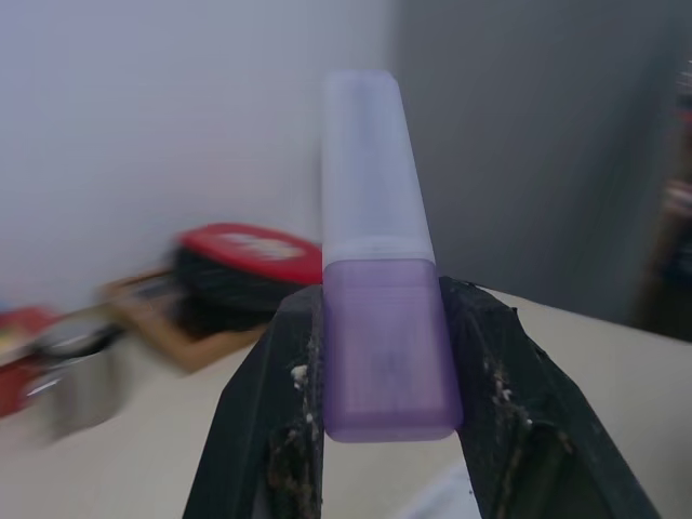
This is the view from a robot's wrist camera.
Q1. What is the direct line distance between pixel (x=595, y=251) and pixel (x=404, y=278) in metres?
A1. 0.897

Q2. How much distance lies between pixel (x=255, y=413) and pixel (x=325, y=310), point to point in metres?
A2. 0.034

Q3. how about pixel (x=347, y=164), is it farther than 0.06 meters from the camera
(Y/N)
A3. Y.

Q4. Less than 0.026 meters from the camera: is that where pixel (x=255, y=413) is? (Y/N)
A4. N.

